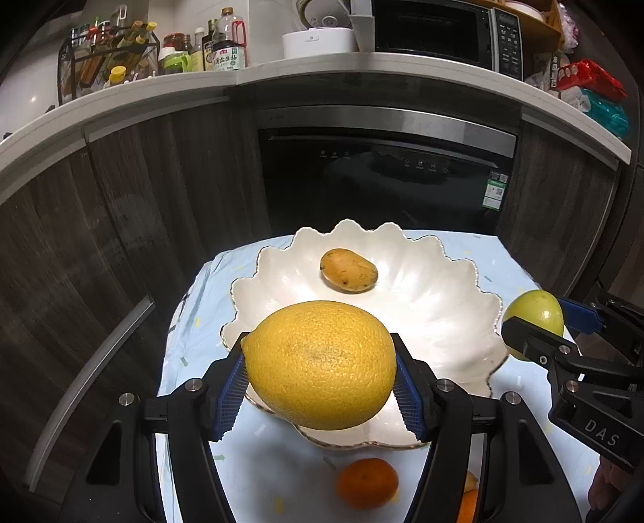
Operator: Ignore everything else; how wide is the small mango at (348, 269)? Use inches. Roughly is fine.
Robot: It measures about 2 in.
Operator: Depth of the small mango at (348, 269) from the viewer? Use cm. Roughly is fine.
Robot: 30 cm.
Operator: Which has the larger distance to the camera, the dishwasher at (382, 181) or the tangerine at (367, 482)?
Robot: The dishwasher is deeper.
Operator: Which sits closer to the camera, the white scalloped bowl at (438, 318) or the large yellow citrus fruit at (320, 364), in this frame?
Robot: Pretty sure it's the large yellow citrus fruit.
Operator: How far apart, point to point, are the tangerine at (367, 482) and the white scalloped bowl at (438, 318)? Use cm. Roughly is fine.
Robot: 21 cm
